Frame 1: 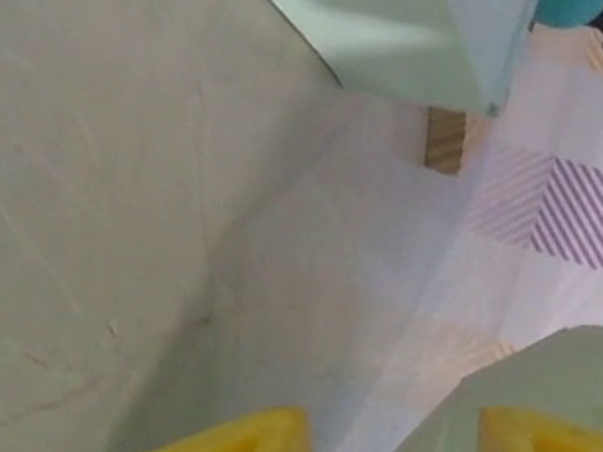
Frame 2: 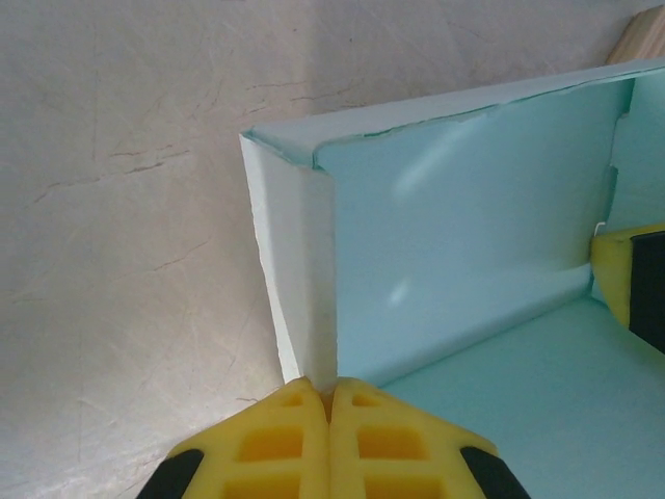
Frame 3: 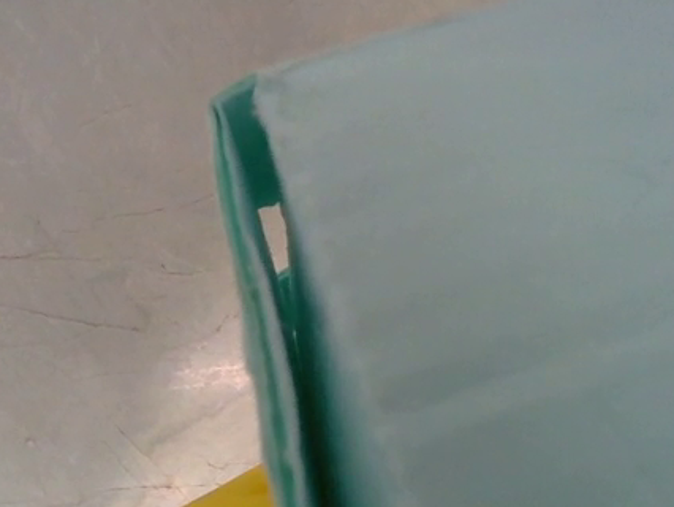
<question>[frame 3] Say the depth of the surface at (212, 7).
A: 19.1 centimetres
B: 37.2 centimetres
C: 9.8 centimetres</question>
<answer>A</answer>
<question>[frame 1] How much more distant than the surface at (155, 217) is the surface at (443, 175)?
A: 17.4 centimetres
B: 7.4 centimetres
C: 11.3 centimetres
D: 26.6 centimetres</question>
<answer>A</answer>
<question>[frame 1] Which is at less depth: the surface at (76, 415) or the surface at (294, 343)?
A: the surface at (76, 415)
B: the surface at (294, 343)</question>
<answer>A</answer>
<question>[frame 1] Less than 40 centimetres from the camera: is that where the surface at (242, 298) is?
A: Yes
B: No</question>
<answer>A</answer>
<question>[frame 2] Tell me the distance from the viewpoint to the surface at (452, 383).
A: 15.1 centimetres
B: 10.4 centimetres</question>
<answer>A</answer>
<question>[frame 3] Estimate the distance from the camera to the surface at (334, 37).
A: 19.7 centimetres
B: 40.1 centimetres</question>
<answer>A</answer>
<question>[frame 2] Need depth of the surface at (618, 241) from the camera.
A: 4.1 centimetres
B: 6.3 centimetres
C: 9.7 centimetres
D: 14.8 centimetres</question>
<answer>D</answer>
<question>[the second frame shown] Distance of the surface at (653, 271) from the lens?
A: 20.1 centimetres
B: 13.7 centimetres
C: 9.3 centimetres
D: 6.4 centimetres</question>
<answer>B</answer>
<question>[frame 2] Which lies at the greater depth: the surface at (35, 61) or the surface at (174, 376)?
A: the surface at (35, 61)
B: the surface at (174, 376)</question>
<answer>B</answer>
